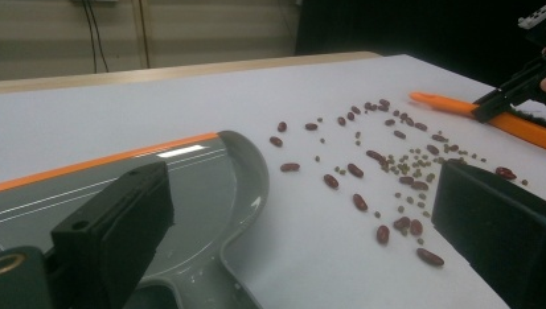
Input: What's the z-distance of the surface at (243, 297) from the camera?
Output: 124 millimeters
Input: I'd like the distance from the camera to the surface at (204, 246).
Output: 182 millimeters
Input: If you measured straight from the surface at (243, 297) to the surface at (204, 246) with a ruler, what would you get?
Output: 66 millimeters
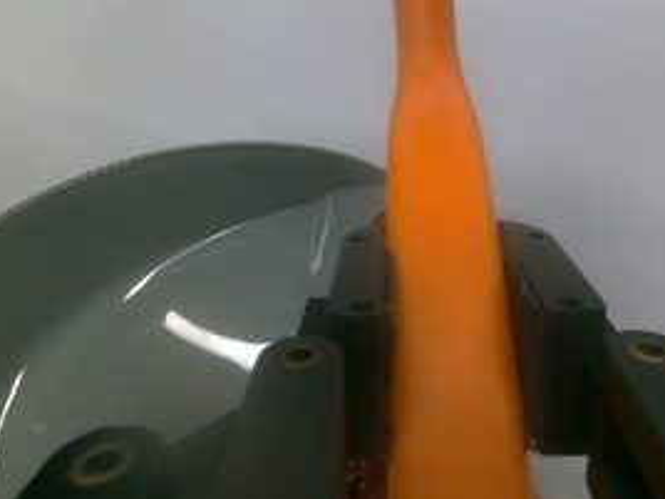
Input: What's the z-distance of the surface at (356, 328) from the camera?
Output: 76 millimeters
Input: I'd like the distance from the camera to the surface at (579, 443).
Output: 75 millimeters
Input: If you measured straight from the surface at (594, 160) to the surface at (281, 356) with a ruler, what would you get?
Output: 164 millimeters
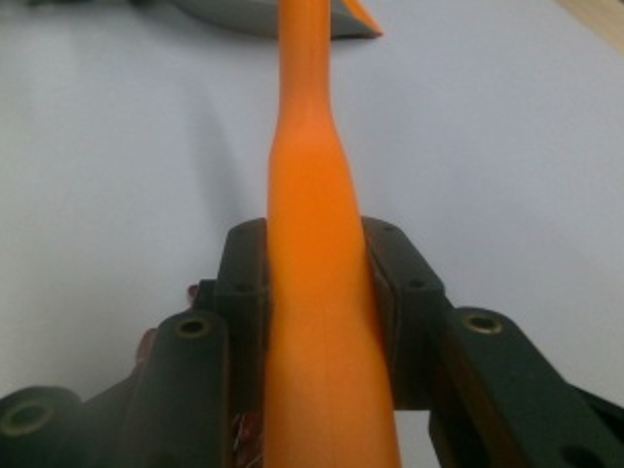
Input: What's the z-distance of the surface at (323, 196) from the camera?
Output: 86 millimeters
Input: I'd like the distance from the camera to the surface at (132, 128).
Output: 226 millimeters
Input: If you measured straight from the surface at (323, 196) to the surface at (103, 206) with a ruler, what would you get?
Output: 146 millimeters
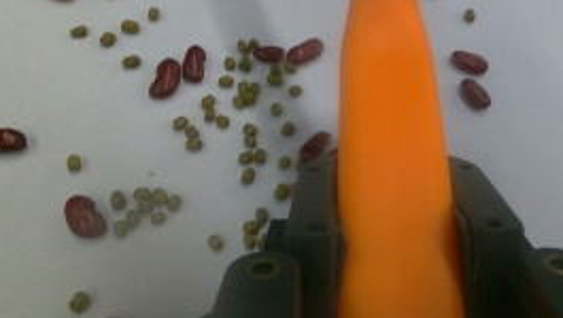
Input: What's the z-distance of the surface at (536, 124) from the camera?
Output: 180 millimeters
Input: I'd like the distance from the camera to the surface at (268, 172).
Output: 160 millimeters
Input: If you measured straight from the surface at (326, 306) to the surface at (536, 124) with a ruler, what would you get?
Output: 149 millimeters
